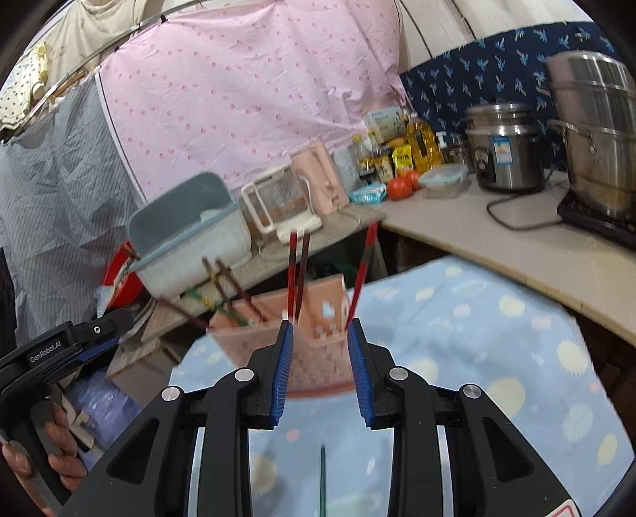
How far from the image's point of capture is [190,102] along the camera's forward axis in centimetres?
67.8

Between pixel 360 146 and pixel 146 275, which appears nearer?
pixel 146 275

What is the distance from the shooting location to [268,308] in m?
0.328

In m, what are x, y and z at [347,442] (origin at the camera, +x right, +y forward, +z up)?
(0.033, 0.238, -0.207)

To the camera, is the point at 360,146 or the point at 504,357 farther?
the point at 360,146

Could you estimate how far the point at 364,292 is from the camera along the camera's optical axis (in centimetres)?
49.8

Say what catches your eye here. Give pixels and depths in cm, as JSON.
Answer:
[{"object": "rice cooker", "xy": [505, 155], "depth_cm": 46.6}, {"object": "side counter", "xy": [517, 247], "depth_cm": 35.6}, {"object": "pink kettle", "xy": [318, 179], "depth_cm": 78.2}]

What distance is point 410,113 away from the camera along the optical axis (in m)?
1.026

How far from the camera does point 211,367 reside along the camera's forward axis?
450 mm

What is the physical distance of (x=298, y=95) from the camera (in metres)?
0.825

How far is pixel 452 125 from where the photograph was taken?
2.859 feet

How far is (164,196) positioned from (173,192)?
0.112 ft

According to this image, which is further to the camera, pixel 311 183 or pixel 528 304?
pixel 311 183

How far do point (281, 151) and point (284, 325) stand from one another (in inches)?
36.49

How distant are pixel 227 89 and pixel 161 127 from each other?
0.287 meters

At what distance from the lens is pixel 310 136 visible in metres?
0.910

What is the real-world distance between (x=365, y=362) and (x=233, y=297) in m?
0.582

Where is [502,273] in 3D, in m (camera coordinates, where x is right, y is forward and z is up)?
(0.320, 0.346, -0.010)
